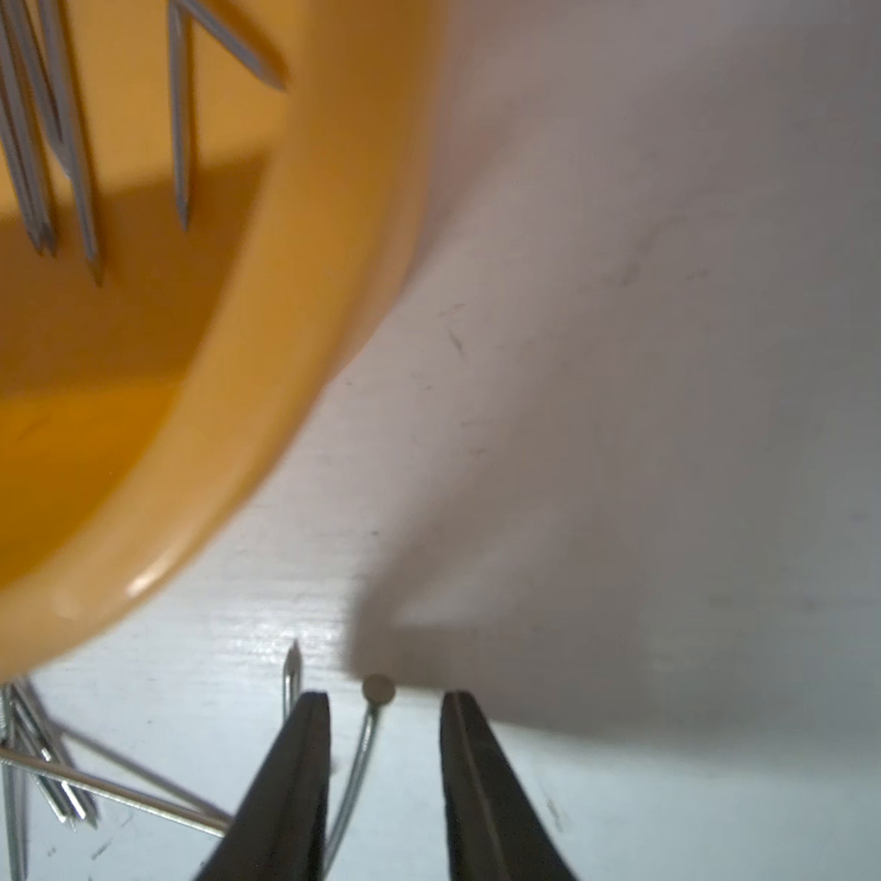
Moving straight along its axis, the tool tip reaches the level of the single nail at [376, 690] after 0.8 cm.
